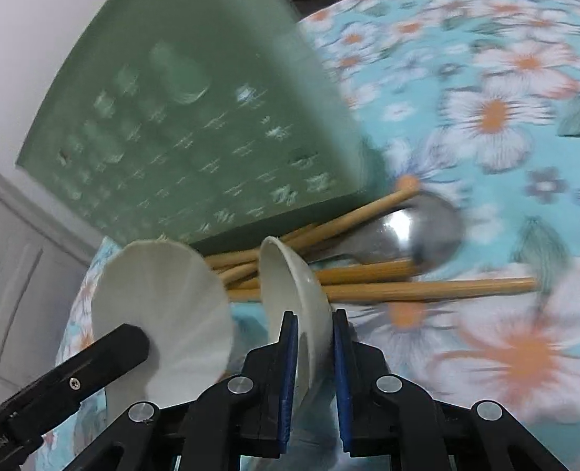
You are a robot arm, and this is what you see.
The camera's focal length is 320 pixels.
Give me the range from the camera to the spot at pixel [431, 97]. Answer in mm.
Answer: Roughly 160 millimeters.
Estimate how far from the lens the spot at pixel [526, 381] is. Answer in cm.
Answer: Approximately 7.1 centimeters.
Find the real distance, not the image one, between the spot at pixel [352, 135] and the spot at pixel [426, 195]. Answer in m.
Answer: That's roughly 0.042 meters.
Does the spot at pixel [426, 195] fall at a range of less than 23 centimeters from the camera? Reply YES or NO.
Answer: YES
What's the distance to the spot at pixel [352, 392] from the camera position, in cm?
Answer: It's roughly 7.4 centimeters from the lens.
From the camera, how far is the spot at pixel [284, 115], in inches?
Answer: Roughly 4.1 inches.
